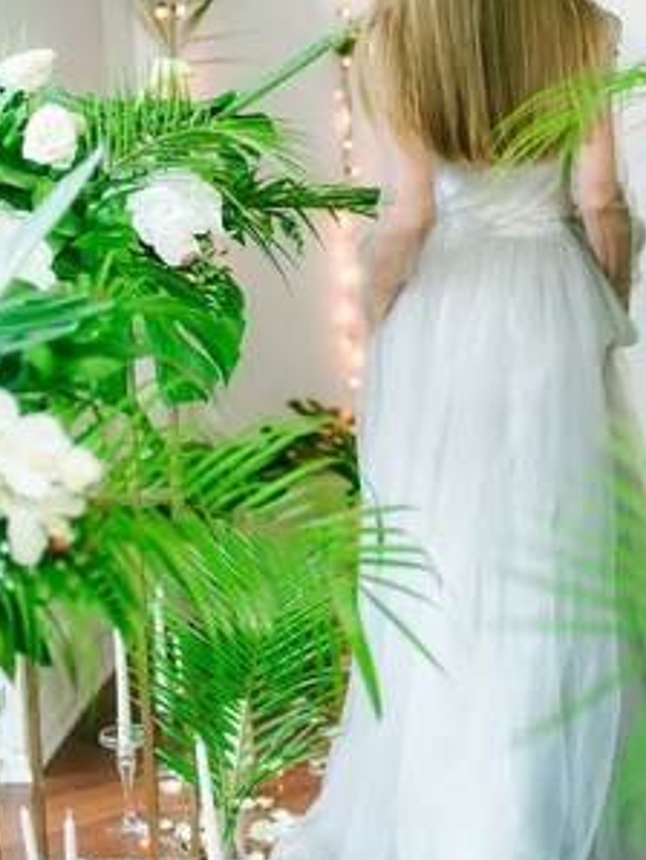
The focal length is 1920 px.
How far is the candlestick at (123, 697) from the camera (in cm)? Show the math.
Edge pixels: (119, 632), (124, 749)
Real size ≈ 19.3 cm
Apparent size = √((124 − 119)² + (749 − 632)²) = 117 px
Depth = focal length × real size ÷ apparent size = 1920 × 19.3 ÷ 117 = 316.7 cm
